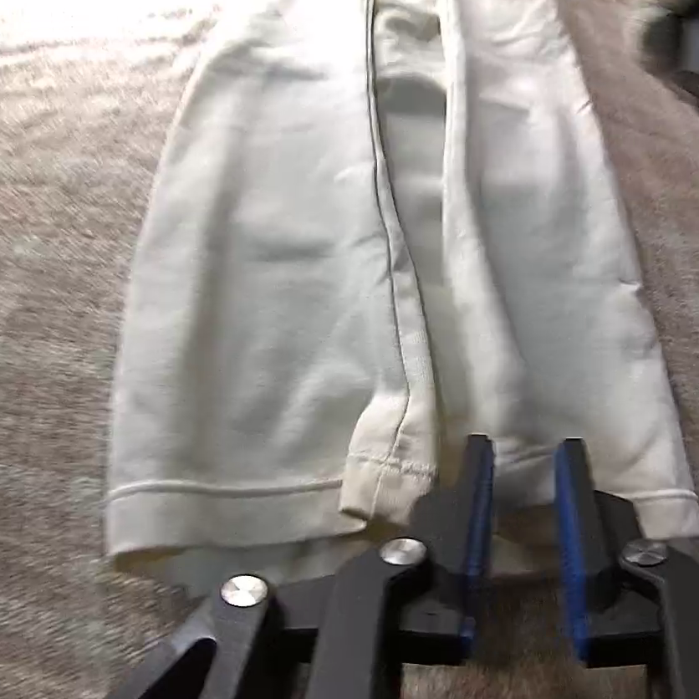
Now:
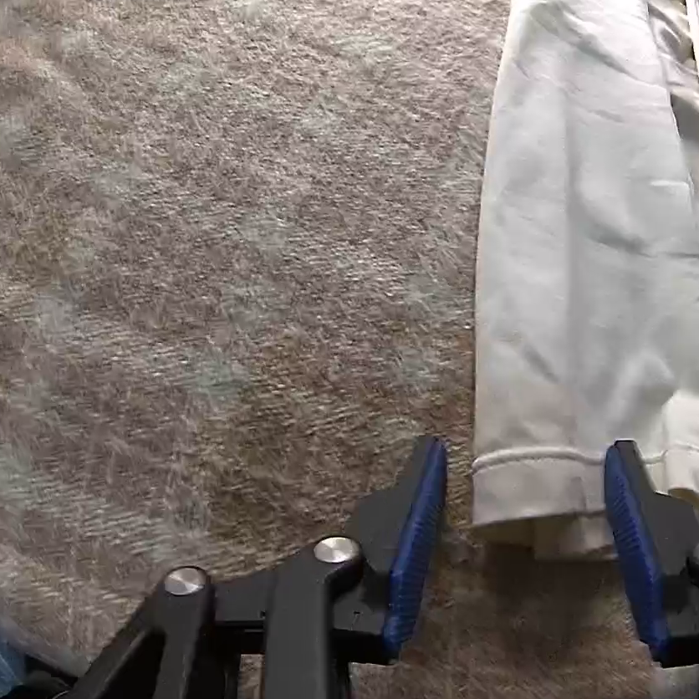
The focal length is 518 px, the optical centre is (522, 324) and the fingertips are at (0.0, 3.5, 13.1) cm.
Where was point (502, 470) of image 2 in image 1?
[110, 511]
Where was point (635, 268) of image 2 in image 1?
[314, 275]
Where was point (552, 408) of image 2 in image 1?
[152, 445]
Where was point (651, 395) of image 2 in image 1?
[339, 406]
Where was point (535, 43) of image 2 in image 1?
[209, 93]
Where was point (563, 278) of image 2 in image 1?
[184, 314]
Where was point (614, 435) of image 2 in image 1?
[286, 460]
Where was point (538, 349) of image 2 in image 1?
[143, 391]
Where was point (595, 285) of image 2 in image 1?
[257, 308]
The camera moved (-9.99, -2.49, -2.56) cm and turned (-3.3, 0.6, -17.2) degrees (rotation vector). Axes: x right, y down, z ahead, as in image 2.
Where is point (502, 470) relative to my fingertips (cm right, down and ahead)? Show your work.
Same point in image 1: (110, 511)
Lens distortion: too large to triangulate
Depth ≈ 11.7 cm
Right of the camera = (x − centre x) × depth / focal length = (502 − 522) × 11.7 / 518 = -0.5 cm
Down from the camera = (y − centre y) × depth / focal length = (470 − 324) × 11.7 / 518 = 3.3 cm
Offset = (right, down, depth) − fingertips = (-0.5, 3.3, 11.7) − (0.0, 3.5, 13.1) = (-0.5, -0.2, -1.4) cm
Would the fingertips close on that exact spot? yes
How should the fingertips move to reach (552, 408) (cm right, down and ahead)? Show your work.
Same point in image 1: (152, 445)
Lens distortion: too large to triangulate
Depth ≈ 12.8 cm
Right of the camera = (x − centre x) × depth / focal length = (552 − 522) × 12.8 / 518 = 0.7 cm
Down from the camera = (y − centre y) × depth / focal length = (408 − 324) × 12.8 / 518 = 2.1 cm
Offset = (right, down, depth) − fingertips = (0.7, 2.1, 12.8) − (0.0, 3.5, 13.1) = (0.7, -1.4, -0.3) cm
Would the fingertips close on that exact spot? maybe
